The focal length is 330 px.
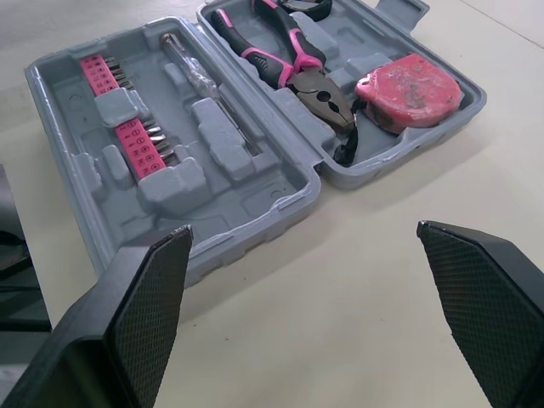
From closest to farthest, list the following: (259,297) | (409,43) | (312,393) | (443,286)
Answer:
(443,286), (312,393), (259,297), (409,43)

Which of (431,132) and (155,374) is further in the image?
(431,132)

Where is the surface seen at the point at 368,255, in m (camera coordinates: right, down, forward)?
(0.049, 0.028, 0.177)

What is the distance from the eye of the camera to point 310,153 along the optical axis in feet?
0.633

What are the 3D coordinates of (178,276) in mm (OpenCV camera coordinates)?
(-25, 20, 88)

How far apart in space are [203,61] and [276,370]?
0.209m

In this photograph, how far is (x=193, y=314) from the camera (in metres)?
0.160

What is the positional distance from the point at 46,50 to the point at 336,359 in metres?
0.319

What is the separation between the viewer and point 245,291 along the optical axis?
0.166 m

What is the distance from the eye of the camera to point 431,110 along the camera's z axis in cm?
20.2

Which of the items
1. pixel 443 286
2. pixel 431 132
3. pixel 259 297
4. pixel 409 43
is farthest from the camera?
pixel 409 43

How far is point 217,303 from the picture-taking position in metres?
0.163

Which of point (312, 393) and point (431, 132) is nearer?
point (312, 393)

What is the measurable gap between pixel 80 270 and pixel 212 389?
0.299ft

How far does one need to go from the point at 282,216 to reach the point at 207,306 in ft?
0.188

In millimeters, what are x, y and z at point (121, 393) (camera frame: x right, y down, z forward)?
(-28, 35, 60)

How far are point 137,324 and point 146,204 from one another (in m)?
0.124

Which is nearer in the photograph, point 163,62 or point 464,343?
point 464,343

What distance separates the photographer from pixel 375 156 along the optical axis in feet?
0.635

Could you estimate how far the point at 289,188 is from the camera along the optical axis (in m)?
0.192

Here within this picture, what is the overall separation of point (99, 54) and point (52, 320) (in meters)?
0.189

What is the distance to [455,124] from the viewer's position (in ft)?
0.663

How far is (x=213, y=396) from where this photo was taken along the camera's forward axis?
0.463 ft
